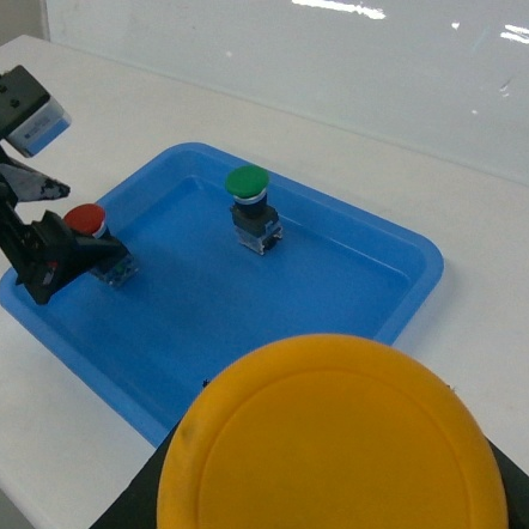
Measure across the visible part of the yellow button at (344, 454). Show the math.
Actual size ≈ 4.4 cm
Opposite edges: (166, 454), (492, 454)
Size in pixels = 492 − 166 = 326 px
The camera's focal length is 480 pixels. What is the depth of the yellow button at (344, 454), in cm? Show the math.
Distance = focal length × actual size / size in pixels = 480 × 4.4 / 326 = 6.5 cm
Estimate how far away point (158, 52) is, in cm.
70.6
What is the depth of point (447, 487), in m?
0.061
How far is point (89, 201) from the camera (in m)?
0.535
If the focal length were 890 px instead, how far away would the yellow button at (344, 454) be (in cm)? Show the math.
Distance = focal length × actual size / size in pixels = 890 × 4.4 / 326 = 12.0 cm
